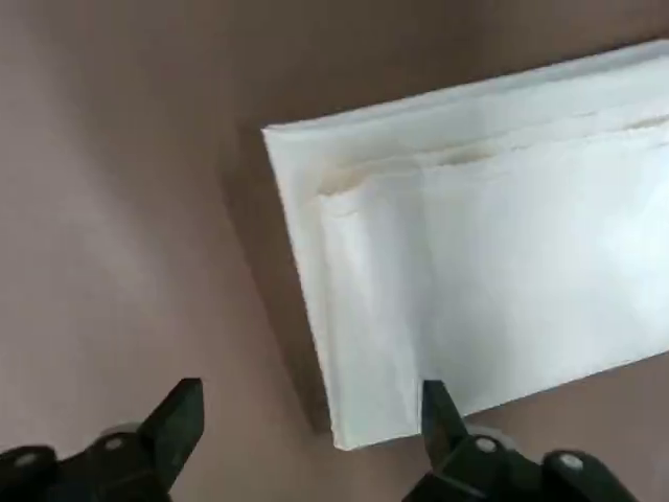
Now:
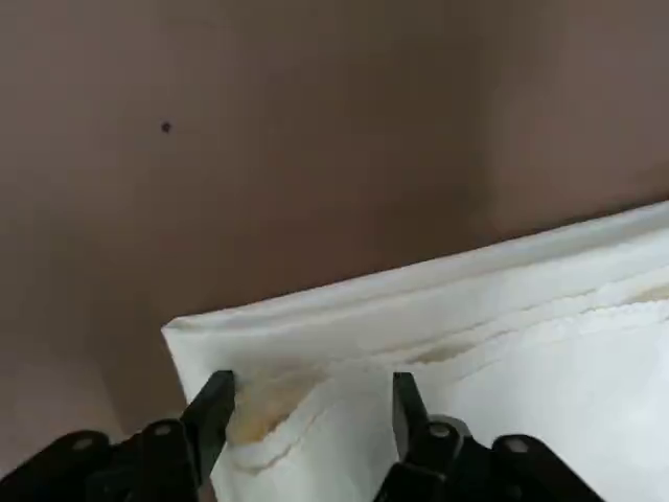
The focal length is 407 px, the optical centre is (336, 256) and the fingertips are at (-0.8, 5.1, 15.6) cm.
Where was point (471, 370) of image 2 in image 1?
[492, 176]
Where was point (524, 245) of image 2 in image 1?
[535, 73]
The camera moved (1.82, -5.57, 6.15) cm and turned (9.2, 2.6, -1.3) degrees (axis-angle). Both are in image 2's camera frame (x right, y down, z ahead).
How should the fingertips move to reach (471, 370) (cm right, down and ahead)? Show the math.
In image 1: (492, 176)
Lens distortion: small
Corrected for the turn = (492, 176) rotated by (-9.2, -2.6, 1.3) degrees = (470, 246)
Shift in y = 246 - 370 = -124 px
Pixels from centre = 246 - 256 = -10 px
Depth = (focal length · move down - pixels from centre · move ahead) / shift = (407 · (-5.57) - (-10) · 6.15) / (-124) = (-2266.99 - (-61.5)) / (-124) = -2205.49 / (-124) = 17.8 cm
Right of the camera = (x - centre x) · depth / focal length = (471 - 336) · 17.8 / 407 = 5.9 cm
Down from the camera = (y - centre y) · depth / focal length = (370 - 256) · 17.8 / 407 = 5.0 cm
From the fingertips = (right, down, depth) - fingertips = (5.9, 5.0, 17.8) - (-0.8, 5.1, 15.6) = (6.7, -0.1, 2.2) cm
Is that point where the fingertips would close? no
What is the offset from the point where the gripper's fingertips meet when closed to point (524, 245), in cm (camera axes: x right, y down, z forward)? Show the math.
In image 1: (535, 73)
Lens distortion: small
Corrected for the turn = (535, 73) rotated by (-9.2, -2.6, 1.3) degrees = (506, 154)
Shift in y = 154 - 245 = -91 px
Pixels from centre = 154 - 256 = -102 px
Depth = (focal length · move down - pixels from centre · move ahead) / shift = (407 · (-5.57) - (-102) · 6.15) / (-91) = (-2266.99 - (-627.3)) / (-91) = -1639.69 / (-91) = 18.0 cm
Right of the camera = (x - centre x) · depth / focal length = (524 - 336) · 18.0 / 407 = 8.3 cm
Down from the camera = (y - centre y) · depth / focal length = (245 - 256) · 18.0 / 407 = -0.5 cm
From the fingertips = (right, down, depth) - fingertips = (8.3, -0.5, 18.0) - (-0.8, 5.1, 15.6) = (9.1, -5.6, 2.4) cm
Is that point where the fingertips would close? no
